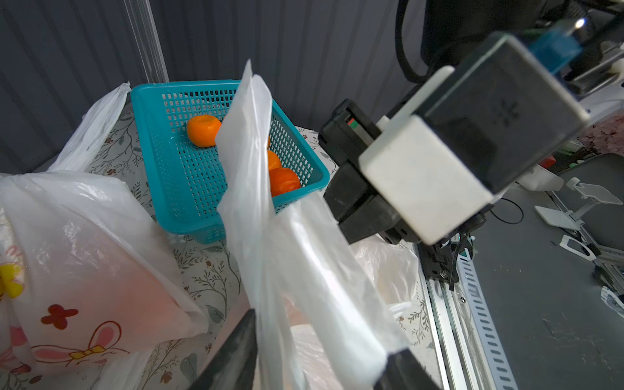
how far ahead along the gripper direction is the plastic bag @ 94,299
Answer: About 79 millimeters
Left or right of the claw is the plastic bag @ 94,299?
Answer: Left
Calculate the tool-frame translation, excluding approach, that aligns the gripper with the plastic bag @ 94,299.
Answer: Left by 204 millimeters, then down by 87 millimeters
